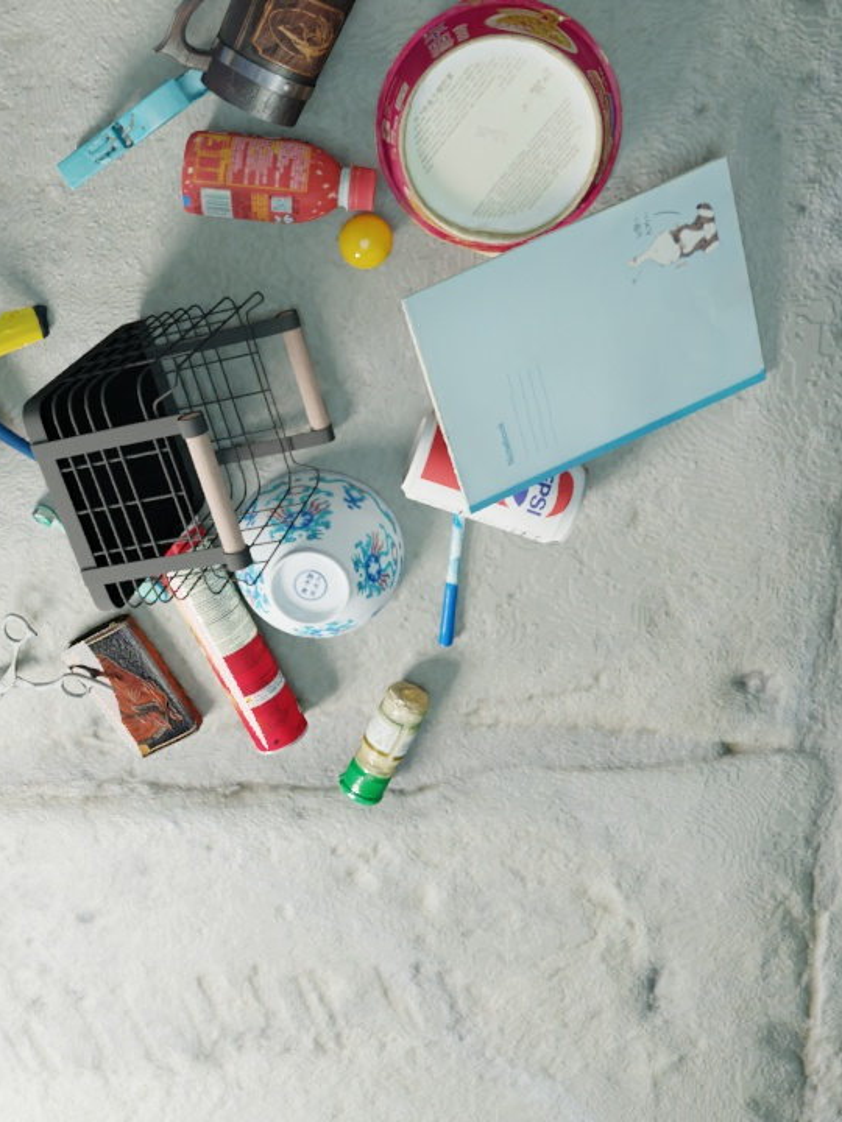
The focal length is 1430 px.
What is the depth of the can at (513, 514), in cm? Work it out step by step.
Edges: (411, 455), (579, 509)
Actual span ≈ 13.7 cm
Span in pixels = √((579 − 411)² + (509 − 455)²) = 176 px
Distance from the camera = focal length × actual span ÷ span in pixels = 1430 × 13.7 ÷ 176 = 111.3 cm
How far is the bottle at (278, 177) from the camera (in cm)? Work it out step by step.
Edges: (180, 172), (375, 190)
Actual span ≈ 14.1 cm
Span in pixels = √((375 − 180)² + (190 − 172)²) = 196 px
Distance from the camera = focal length × actual span ÷ span in pixels = 1430 × 14.1 ÷ 196 = 102.9 cm
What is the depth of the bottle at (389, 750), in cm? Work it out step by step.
Edges: (416, 684), (354, 801)
Actual span ≈ 11.4 cm
Span in pixels = √((416 − 354)² + (801 − 684)²) = 132 px
Distance from the camera = focal length × actual span ÷ span in pixels = 1430 × 11.4 ÷ 132 = 123.5 cm
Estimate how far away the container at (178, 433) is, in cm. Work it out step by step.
Edges: (49, 496), (325, 401)
Actual span ≈ 21.1 cm
Span in pixels = √((325 − 49)² + (496 − 401)²) = 292 px
Distance from the camera = focal length × actual span ÷ span in pixels = 1430 × 21.1 ÷ 292 = 103.3 cm
